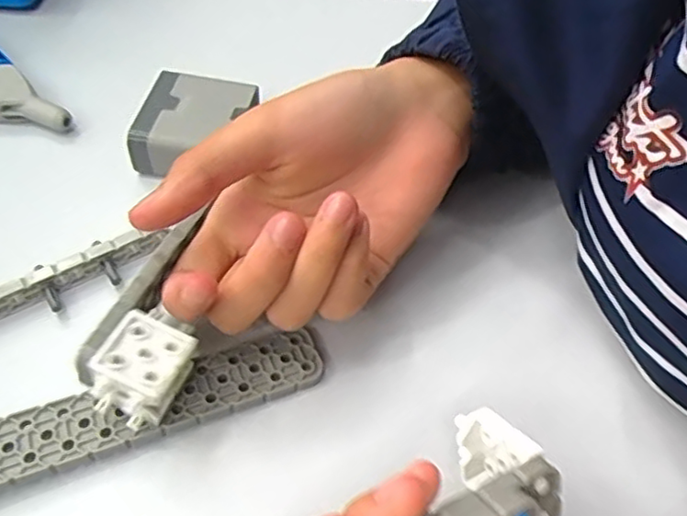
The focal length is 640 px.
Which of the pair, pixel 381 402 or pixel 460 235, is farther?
pixel 460 235

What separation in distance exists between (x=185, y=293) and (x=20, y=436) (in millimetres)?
78

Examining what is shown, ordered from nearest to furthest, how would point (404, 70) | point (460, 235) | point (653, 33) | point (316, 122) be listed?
point (653, 33), point (316, 122), point (404, 70), point (460, 235)

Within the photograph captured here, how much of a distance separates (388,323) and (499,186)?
0.094 meters

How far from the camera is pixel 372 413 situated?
23.8 centimetres

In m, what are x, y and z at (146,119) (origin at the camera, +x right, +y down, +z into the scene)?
(-0.094, -0.066, 0.302)

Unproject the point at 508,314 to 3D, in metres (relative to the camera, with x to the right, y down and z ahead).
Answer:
(0.069, 0.024, 0.268)

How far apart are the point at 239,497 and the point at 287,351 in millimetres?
56

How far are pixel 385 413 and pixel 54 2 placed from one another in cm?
33.3

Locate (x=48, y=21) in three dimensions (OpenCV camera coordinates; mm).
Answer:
(-181, -144, 387)

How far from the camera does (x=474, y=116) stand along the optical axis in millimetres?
258

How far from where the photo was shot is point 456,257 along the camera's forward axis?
28.5 cm

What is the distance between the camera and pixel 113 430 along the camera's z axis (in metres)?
0.222

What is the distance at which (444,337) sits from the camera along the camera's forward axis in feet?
0.856

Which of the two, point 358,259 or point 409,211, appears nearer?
point 358,259

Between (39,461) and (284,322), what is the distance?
0.095 metres

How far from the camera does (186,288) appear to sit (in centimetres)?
21.0

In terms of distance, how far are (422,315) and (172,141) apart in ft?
0.469

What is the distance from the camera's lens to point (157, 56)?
45.6 centimetres

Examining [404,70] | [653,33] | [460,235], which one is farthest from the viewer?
[460,235]

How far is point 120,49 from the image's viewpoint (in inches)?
16.85

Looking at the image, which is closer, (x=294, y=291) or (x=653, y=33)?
(x=653, y=33)

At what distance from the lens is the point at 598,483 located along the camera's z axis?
22.6cm
